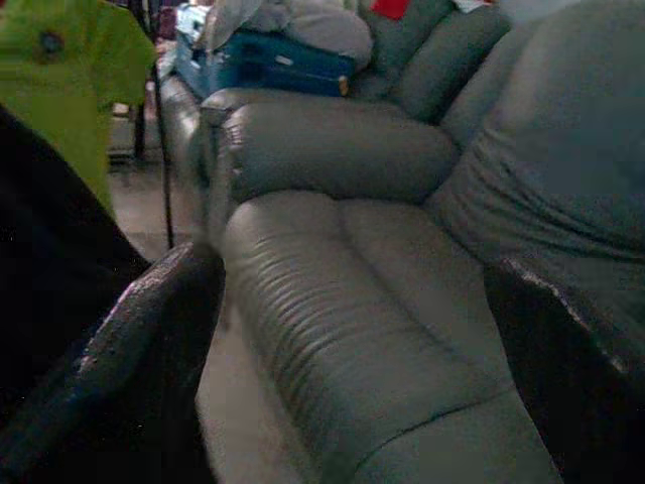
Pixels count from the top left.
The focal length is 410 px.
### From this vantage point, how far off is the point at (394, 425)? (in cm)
About 44.7 cm.

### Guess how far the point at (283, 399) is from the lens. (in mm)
About 524 mm.

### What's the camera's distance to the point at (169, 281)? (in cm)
Its depth is about 7.4 cm.

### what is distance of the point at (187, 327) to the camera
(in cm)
I'd estimate 7.4 cm.

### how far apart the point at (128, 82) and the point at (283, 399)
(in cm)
They're about 64.8 cm apart.

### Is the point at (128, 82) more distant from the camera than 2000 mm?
No

